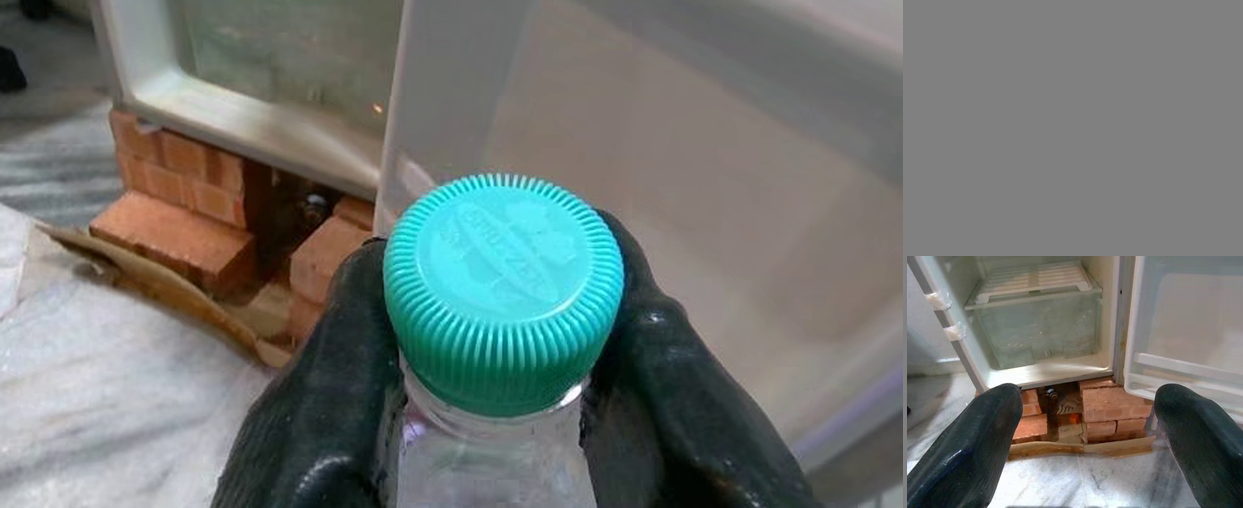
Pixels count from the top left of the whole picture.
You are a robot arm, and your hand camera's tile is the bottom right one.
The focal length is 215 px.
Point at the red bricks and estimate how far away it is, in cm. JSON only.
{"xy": [1109, 405], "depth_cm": 64.6}
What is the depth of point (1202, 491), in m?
0.069
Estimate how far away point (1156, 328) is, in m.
0.449
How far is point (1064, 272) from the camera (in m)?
0.650
